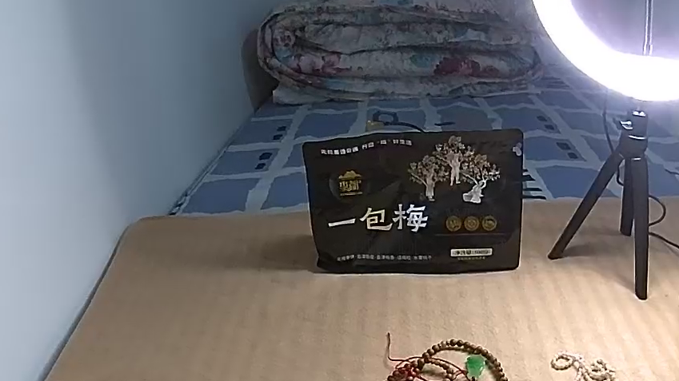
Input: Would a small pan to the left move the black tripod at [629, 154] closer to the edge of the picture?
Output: yes
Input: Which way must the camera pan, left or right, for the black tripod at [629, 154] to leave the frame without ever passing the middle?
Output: left
